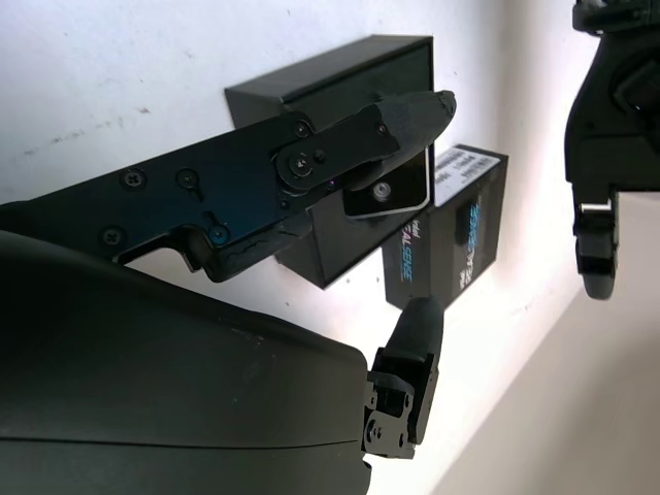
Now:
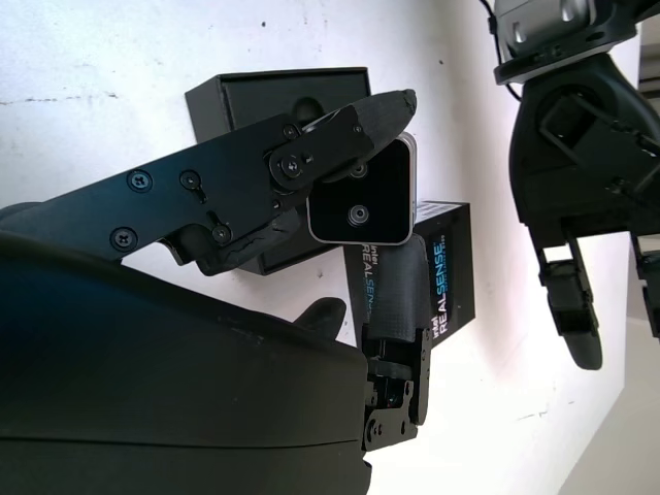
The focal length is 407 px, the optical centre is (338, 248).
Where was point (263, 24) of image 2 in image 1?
out of view
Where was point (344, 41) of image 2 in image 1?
out of view
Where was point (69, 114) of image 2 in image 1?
[102, 146]
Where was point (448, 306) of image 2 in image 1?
[475, 260]
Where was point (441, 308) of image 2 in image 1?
[470, 262]
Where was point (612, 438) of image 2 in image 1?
[576, 309]
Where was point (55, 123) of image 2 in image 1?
[89, 159]
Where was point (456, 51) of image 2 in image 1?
out of view
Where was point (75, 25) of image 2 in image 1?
[88, 29]
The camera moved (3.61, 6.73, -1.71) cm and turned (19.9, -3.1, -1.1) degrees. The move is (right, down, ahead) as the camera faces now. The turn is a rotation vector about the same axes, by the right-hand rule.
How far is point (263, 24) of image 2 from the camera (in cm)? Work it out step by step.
Same point in image 1: out of view, so can't triangulate
Depth by eye ≈ 21.0 cm
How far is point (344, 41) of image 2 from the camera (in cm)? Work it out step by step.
Same point in image 1: out of view, so can't triangulate
Depth by eye ≈ 24.5 cm
